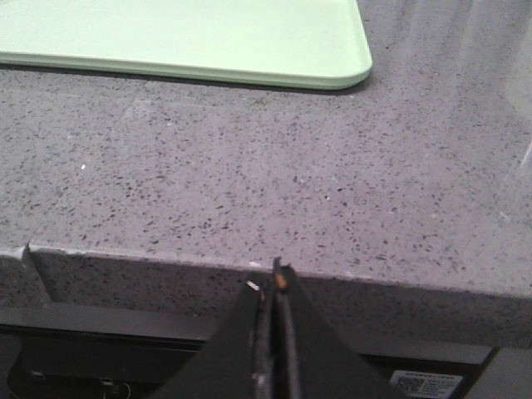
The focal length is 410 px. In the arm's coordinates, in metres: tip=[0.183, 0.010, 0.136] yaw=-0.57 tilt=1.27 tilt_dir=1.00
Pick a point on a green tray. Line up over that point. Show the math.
Green tray: at (296, 43)
Going straight down, the gripper lands at: (273, 365)
Error right in the image ≈ 0.025 m
Error up in the image ≈ 0.294 m
Image right, in the arm's axes = (cos(yaw), sin(yaw)) = (cos(-0.57), sin(-0.57)) = (0.842, -0.540)
Image up, in the arm's axes = (-sin(yaw), cos(yaw)) = (0.540, 0.842)
Move = error right × image right + error up × image up = 0.025 × (0.842, -0.540) + 0.294 × (0.540, 0.842) = (0.180, 0.234) m
Goal = tip + move = (0.183, 0.010) + (0.180, 0.234) = (0.363, 0.244) m
Distance to move = √(0.180² + 0.234²) = 0.295 m
Lined up already (within 0.02 m)? 0.295 ≥ 0.02, so no
